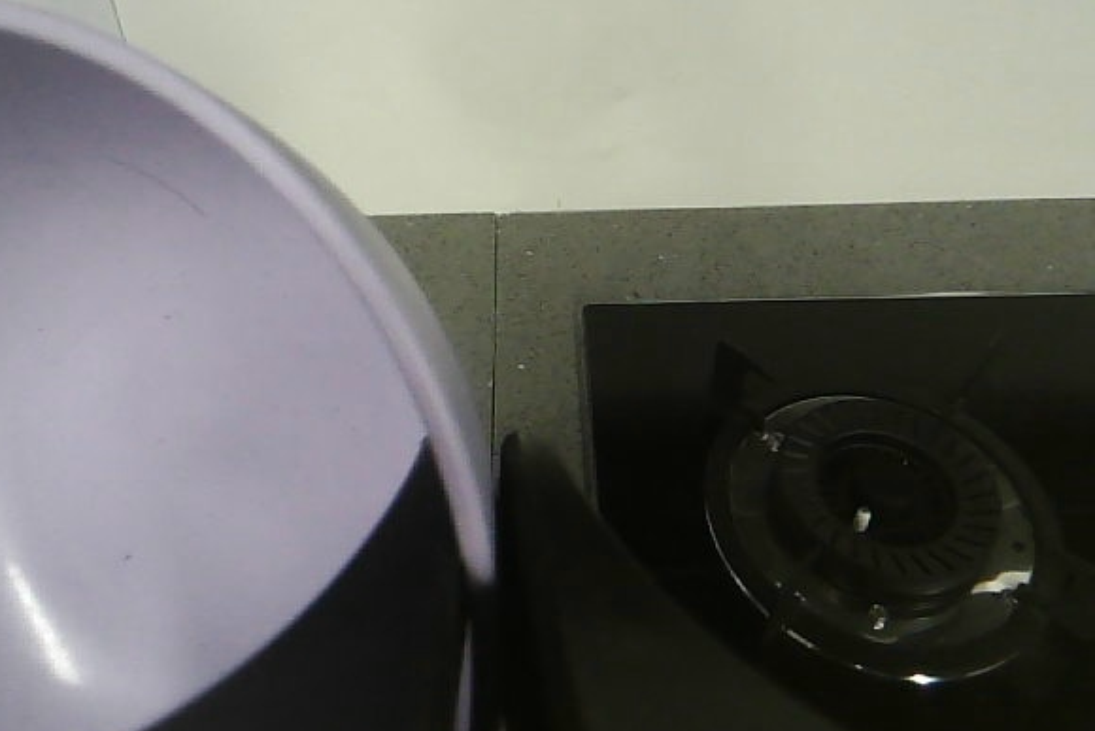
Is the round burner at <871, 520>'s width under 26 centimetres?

Yes

